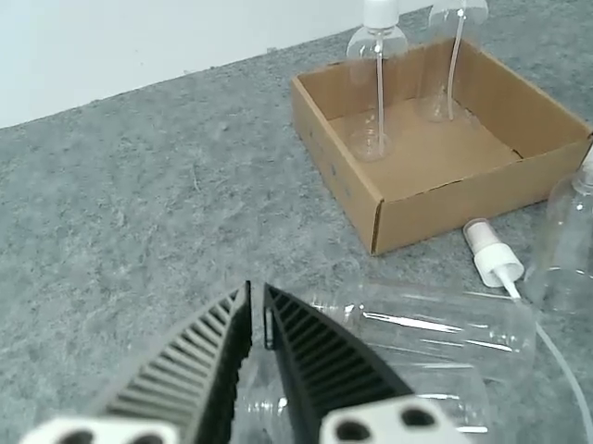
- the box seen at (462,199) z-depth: 30.5 centimeters
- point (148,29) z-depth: 52.3 centimeters
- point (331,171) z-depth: 36.5 centimeters
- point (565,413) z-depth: 24.0 centimeters
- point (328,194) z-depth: 38.9 centimeters
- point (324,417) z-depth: 7.9 centimeters
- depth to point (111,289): 34.8 centimeters
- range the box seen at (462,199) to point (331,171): 11.2 centimeters
